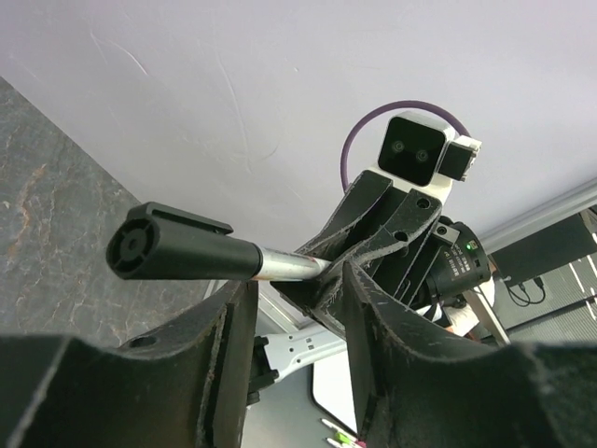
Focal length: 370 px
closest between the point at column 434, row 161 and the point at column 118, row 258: point at column 118, row 258
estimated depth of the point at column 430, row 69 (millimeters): 575
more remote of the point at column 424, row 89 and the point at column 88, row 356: point at column 424, row 89
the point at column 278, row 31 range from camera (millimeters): 554
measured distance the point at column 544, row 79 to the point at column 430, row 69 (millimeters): 184
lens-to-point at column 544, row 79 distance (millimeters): 578
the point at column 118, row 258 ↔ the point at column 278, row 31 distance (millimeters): 574
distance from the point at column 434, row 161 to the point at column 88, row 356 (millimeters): 244
